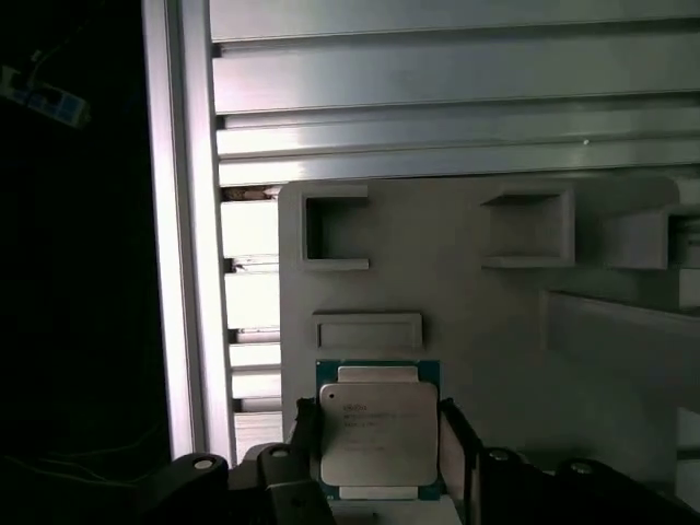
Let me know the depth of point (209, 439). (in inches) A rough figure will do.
About 10 inches.
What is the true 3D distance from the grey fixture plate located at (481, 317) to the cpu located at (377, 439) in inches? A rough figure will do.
About 4 inches.
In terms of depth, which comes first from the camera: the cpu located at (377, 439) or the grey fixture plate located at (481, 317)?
The cpu.
